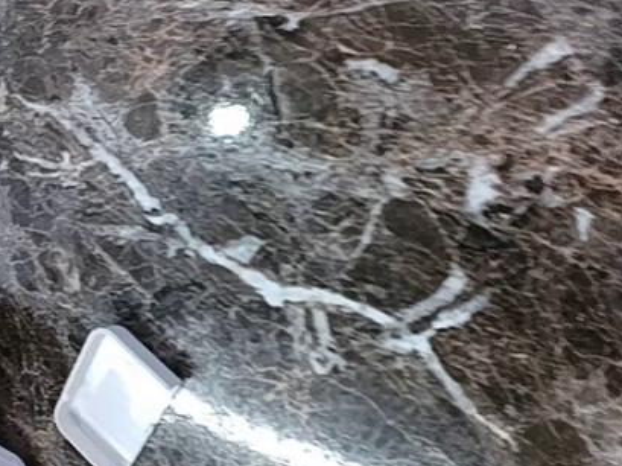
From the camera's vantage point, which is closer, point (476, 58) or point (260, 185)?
point (476, 58)

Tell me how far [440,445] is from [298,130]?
4.17 inches

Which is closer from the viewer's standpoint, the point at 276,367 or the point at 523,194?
the point at 523,194

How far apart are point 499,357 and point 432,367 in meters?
0.020

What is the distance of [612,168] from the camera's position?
12.9cm

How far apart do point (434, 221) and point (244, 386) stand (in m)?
0.081

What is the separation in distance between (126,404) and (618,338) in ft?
0.556

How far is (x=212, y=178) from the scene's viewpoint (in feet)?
0.547

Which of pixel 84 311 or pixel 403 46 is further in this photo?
pixel 84 311

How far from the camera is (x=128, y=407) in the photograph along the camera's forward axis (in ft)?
0.592

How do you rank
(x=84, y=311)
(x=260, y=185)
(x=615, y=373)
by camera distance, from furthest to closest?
(x=84, y=311)
(x=260, y=185)
(x=615, y=373)

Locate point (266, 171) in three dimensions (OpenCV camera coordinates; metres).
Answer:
(-0.014, -0.019, 0.161)

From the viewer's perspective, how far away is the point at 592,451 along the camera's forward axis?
0.133 meters

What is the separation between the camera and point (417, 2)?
144 millimetres

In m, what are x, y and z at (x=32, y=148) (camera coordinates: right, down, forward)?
(-0.114, -0.036, 0.192)

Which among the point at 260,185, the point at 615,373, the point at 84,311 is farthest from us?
the point at 84,311

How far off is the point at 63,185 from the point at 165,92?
0.185ft

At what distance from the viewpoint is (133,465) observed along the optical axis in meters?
0.184

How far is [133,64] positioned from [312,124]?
0.240 ft

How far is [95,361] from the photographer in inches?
7.01

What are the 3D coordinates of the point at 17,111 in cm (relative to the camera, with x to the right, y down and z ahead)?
(-12.4, -5.3, 19.5)

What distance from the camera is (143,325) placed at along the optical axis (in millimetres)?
178

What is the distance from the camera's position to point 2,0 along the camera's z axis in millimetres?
198
